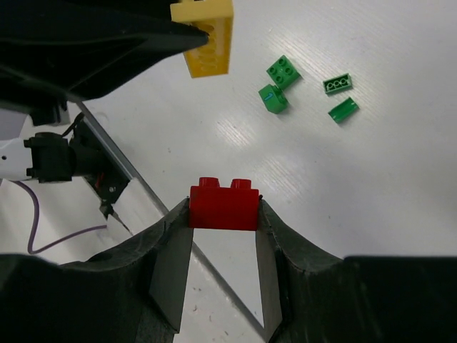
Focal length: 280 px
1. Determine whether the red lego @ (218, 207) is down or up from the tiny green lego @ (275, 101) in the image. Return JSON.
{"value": "down"}
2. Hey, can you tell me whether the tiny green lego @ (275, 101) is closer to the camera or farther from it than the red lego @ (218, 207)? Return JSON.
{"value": "farther"}
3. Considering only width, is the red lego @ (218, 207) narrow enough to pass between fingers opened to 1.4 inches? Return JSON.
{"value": true}
